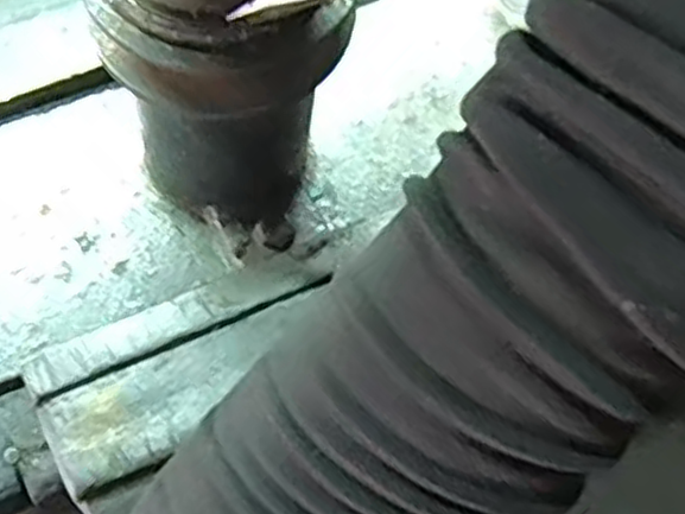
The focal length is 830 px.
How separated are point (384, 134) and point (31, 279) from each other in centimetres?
14.8

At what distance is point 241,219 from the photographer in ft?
0.985

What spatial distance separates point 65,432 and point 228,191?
0.335ft

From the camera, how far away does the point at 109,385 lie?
26.4cm

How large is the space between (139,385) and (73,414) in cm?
2.3

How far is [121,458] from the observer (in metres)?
0.256

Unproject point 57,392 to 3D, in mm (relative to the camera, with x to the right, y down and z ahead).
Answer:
(-93, 44, 261)

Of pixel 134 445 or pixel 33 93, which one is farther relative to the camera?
pixel 33 93

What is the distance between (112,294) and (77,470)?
0.219ft

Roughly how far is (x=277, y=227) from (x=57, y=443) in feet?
0.347

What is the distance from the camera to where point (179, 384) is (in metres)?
0.268

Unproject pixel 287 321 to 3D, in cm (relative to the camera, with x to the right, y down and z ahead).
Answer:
(-1.9, 2.2, 27.9)

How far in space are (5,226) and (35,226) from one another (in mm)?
11

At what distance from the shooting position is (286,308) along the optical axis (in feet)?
0.924

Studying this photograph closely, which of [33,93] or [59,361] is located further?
[33,93]

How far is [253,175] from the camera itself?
11.87 inches

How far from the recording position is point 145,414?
263 mm

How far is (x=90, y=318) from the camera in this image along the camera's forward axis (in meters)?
0.287

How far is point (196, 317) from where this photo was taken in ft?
0.904

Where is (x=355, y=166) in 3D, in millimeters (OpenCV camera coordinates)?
(4, -35, 329)
